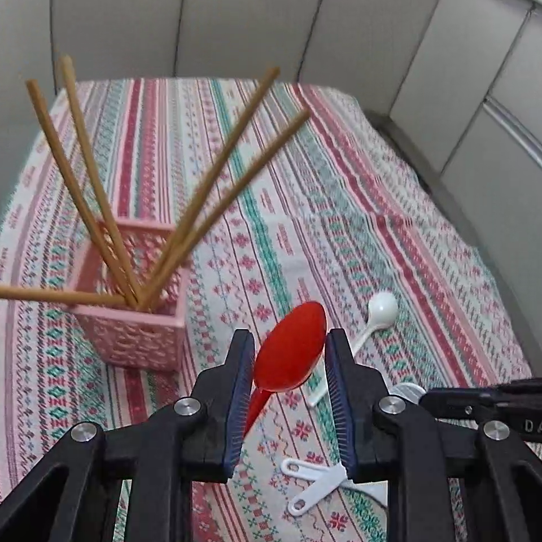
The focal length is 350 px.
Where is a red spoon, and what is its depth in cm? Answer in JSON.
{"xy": [288, 356], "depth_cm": 11.5}
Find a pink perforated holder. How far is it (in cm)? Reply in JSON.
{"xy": [127, 339], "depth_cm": 21.4}
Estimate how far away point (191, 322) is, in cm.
29.9
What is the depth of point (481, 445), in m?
0.06
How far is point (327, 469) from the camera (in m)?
0.24
